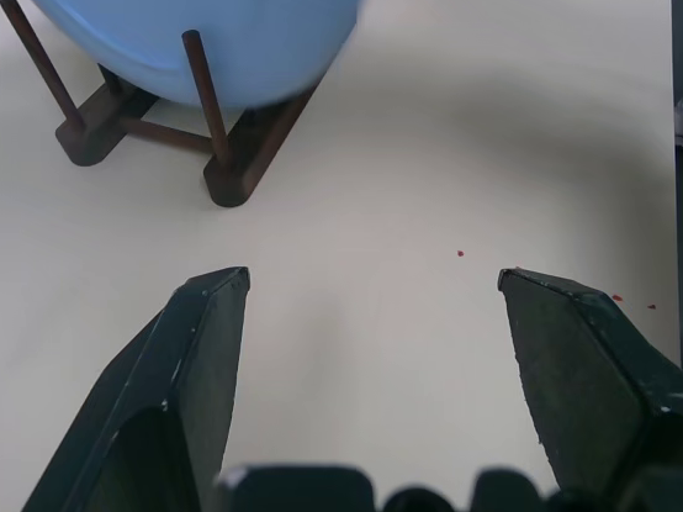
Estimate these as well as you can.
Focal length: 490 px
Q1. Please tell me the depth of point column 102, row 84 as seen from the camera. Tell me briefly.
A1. From the viewpoint of this photo, point column 102, row 84 is 0.322 meters away.

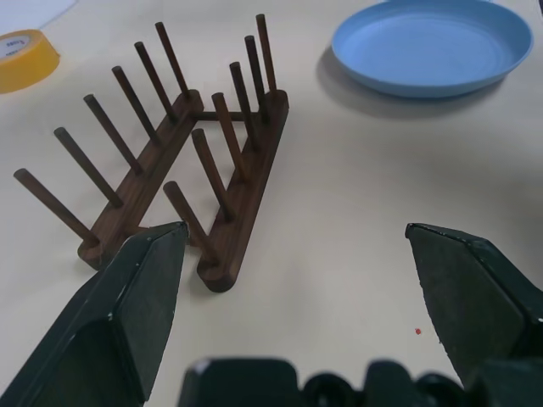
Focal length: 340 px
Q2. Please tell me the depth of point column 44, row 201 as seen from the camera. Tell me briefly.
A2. From the viewpoint of this photo, point column 44, row 201 is 0.202 meters away.

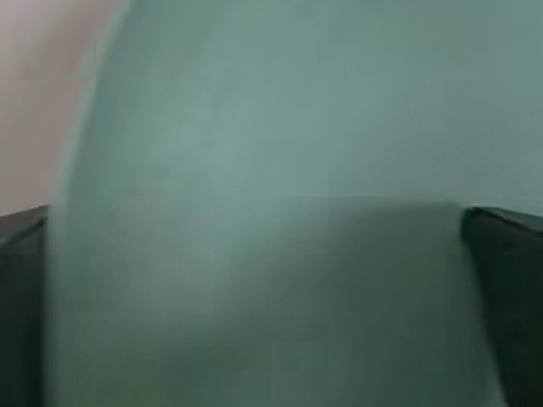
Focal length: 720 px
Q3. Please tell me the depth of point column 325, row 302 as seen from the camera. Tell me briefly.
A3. From the viewpoint of this photo, point column 325, row 302 is 0.104 meters away.

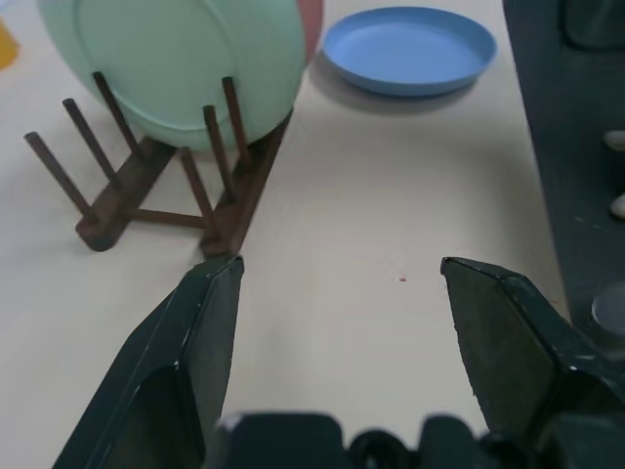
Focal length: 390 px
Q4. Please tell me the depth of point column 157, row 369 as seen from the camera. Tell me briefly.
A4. From the viewpoint of this photo, point column 157, row 369 is 0.060 meters away.

